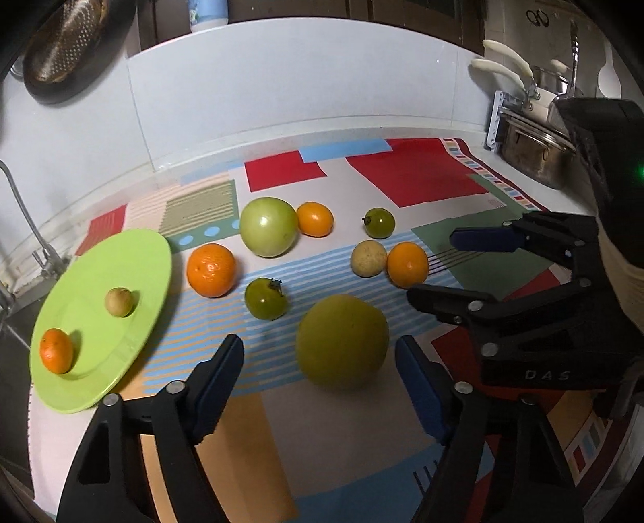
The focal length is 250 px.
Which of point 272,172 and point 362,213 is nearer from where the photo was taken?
point 362,213

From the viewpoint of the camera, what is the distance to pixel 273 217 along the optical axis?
186mm

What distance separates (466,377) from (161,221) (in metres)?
0.36

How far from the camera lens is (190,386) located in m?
0.07

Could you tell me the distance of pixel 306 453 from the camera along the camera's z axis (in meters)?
0.11

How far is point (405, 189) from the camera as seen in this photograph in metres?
0.29

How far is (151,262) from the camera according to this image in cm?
19.9

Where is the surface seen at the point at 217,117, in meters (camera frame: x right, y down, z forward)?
(-0.154, -0.237, 0.298)

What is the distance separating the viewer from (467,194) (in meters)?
0.29

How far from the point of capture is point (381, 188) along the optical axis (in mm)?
293

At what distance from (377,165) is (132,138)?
38.8cm

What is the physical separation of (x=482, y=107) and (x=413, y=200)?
17.52 inches

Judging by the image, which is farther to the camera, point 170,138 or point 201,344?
point 170,138

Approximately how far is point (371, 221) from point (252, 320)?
0.427 ft

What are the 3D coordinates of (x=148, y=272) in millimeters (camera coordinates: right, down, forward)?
(-159, 0, 192)

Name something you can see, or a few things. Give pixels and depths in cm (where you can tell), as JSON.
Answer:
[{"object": "large yellow-green fruit", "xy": [342, 341], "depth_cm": 11.2}, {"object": "orange", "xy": [407, 264], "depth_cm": 16.7}, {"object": "big green tomato", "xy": [269, 226], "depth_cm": 18.6}, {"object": "green plate", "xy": [96, 282]}, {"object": "small tan fruit", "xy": [118, 301], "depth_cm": 15.3}]

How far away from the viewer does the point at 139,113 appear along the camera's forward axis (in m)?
0.24

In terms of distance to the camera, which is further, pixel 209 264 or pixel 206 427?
pixel 209 264
